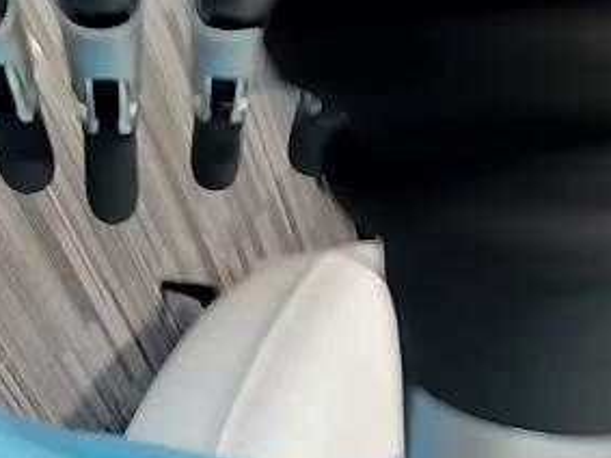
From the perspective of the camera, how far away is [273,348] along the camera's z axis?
0.718 m

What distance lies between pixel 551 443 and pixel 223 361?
2.214 ft

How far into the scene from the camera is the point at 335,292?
83.9 centimetres

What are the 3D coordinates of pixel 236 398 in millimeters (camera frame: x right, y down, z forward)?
(-69, 174, 659)

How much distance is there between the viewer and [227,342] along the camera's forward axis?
2.475 ft

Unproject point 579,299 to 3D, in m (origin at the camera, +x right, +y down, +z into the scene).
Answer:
(0.022, 0.006, 0.058)

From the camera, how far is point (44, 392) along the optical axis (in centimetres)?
81.9

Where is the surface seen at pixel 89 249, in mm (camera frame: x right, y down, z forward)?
(-324, 27, 959)

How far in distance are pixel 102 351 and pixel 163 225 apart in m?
0.293

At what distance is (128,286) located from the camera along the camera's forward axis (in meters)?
1.035

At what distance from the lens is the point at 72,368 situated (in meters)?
0.879

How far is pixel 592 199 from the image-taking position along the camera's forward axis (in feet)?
0.179

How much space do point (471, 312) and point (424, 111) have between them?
0.018 meters

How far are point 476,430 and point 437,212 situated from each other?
0.024 meters

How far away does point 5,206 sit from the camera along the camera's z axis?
813 mm

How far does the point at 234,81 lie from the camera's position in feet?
0.486
